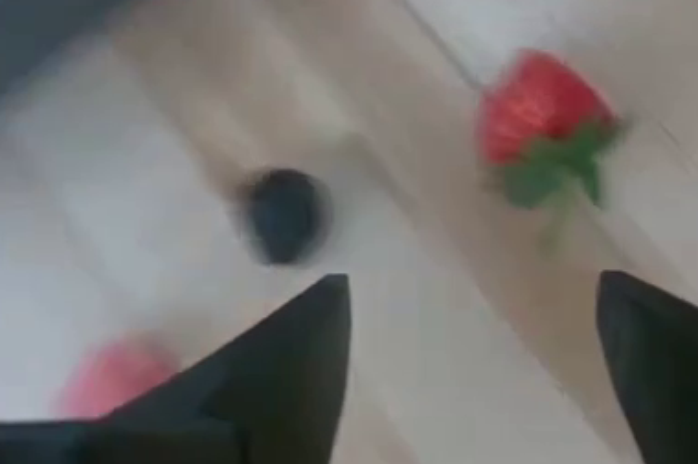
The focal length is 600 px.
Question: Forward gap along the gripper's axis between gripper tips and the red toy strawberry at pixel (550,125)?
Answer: 5.2 centimeters.

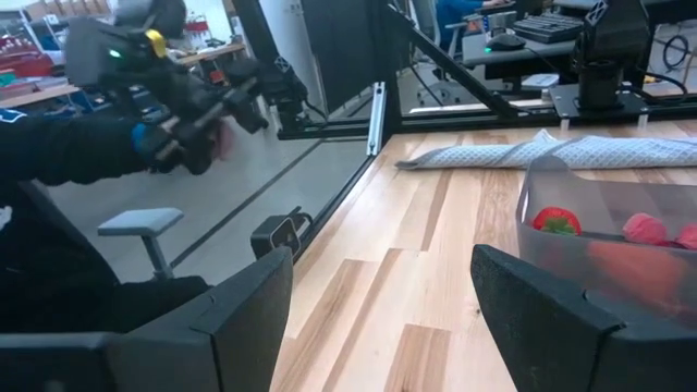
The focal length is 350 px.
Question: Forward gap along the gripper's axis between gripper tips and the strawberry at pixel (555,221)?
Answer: 19.7 centimeters.

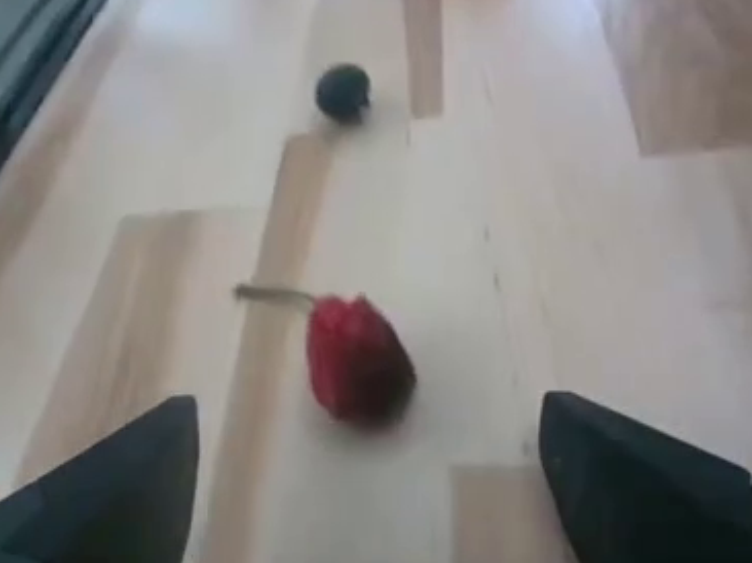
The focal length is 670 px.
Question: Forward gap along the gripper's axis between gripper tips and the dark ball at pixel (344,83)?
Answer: 9.0 centimeters.

